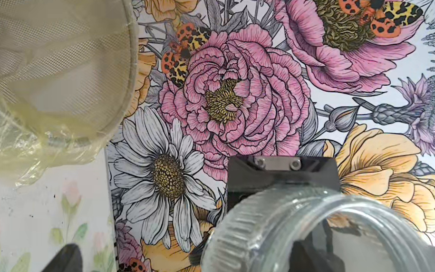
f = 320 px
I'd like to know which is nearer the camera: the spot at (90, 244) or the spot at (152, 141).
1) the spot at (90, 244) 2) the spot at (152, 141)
1) the spot at (90, 244)
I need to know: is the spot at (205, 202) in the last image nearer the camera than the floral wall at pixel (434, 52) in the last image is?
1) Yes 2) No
2) No
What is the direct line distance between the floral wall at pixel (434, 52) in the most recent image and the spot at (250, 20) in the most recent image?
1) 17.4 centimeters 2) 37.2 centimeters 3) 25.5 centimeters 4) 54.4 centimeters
2) 37.2 centimeters
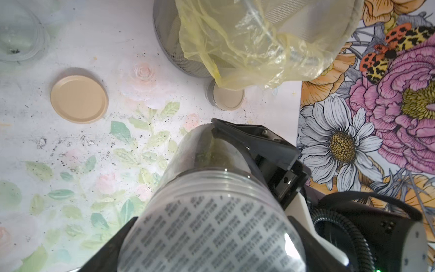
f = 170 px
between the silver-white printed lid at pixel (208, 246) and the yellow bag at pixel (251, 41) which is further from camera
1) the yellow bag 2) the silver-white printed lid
1) the yellow bag
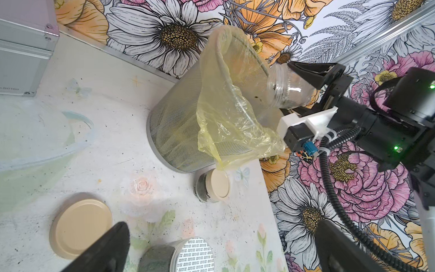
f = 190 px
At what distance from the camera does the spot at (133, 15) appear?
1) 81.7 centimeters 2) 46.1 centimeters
2) 46.1 centimeters
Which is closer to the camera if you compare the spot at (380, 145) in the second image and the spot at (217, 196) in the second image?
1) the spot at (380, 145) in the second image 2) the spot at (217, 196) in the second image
2) the spot at (217, 196) in the second image
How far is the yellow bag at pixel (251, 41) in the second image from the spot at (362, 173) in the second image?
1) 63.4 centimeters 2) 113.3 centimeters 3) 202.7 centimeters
1) 63.4 centimeters
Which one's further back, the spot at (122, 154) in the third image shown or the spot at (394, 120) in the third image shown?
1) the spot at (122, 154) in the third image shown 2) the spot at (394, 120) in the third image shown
1) the spot at (122, 154) in the third image shown
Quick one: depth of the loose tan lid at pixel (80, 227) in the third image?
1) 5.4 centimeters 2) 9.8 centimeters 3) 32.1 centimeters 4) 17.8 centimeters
3) 32.1 centimeters
